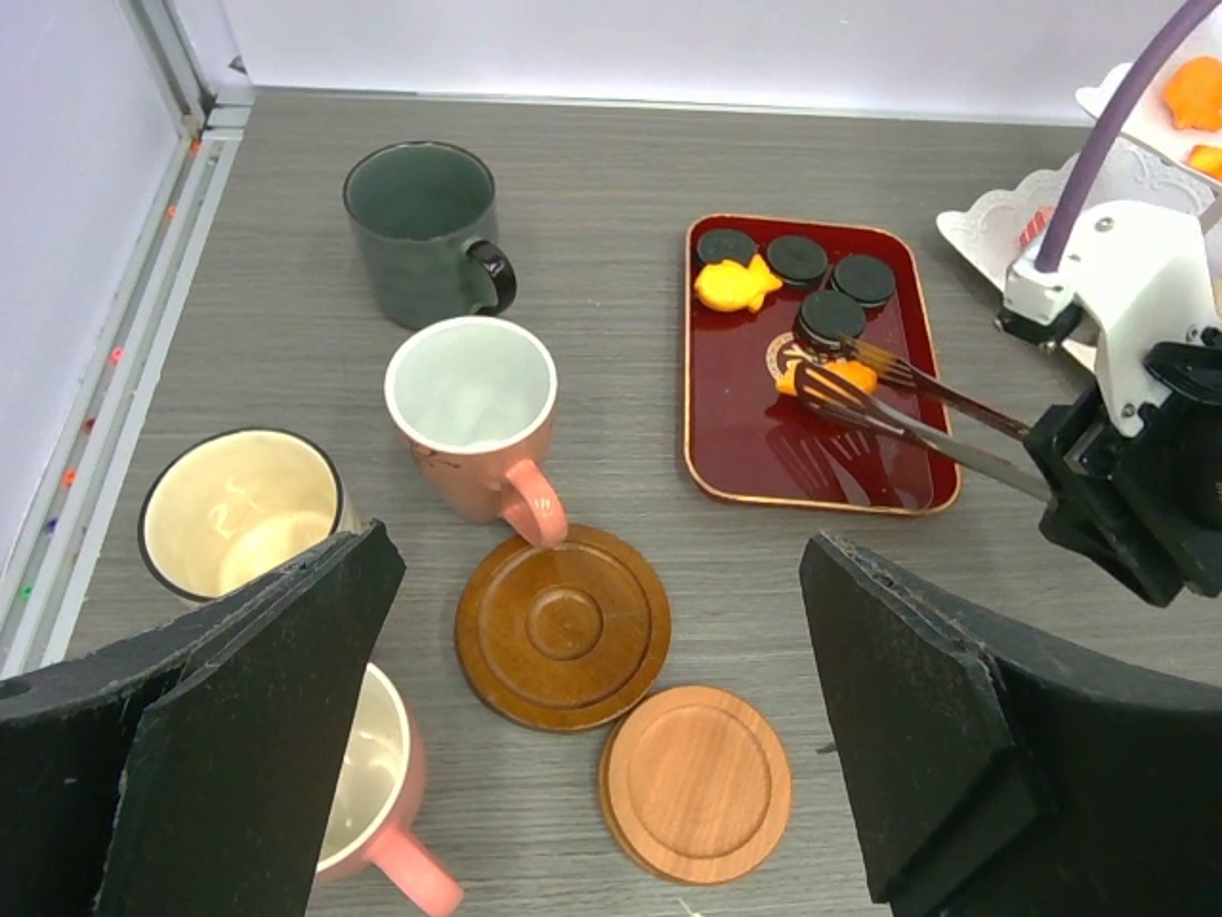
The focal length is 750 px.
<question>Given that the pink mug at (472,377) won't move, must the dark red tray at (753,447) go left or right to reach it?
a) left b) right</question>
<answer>a</answer>
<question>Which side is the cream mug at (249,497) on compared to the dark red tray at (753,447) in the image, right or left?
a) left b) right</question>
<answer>a</answer>
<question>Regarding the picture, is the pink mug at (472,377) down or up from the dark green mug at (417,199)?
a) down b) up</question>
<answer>a</answer>
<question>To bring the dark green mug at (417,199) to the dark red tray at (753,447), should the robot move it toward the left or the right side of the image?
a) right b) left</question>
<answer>a</answer>
